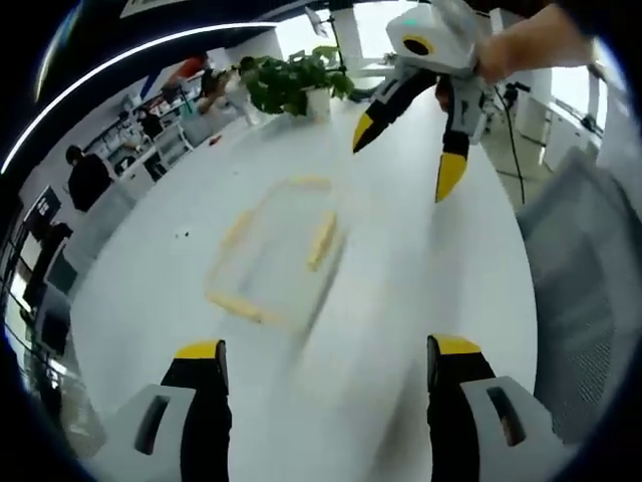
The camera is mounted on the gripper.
Input: is the spot at pixel (479, 378) further away than 10 cm from cam
Output: nope
Input: What's the straight distance from the spot at pixel (449, 300) over to the spot at pixel (387, 254)?
Output: 9.5 cm
Input: quick check: the spot at pixel (387, 254) or the spot at pixel (463, 353) closer to cam?
Output: the spot at pixel (463, 353)
